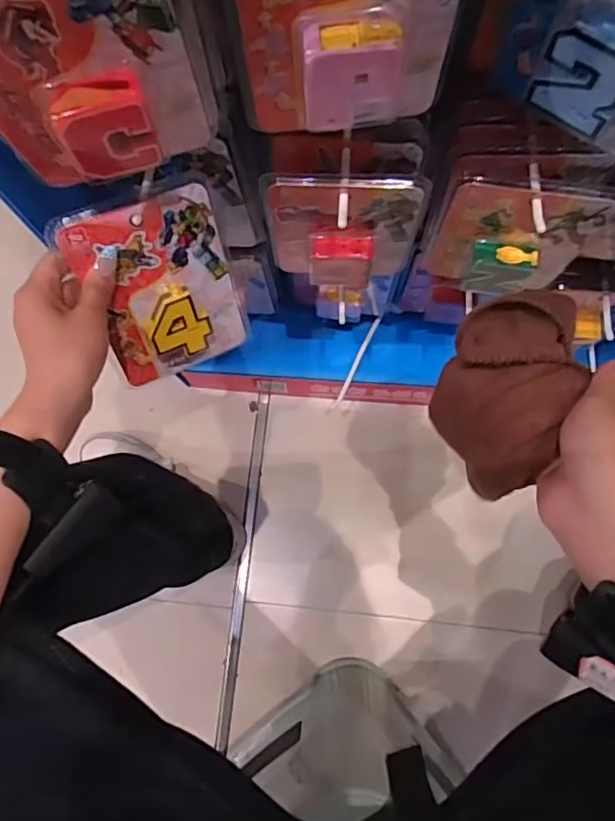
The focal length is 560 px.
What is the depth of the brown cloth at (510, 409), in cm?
36.3
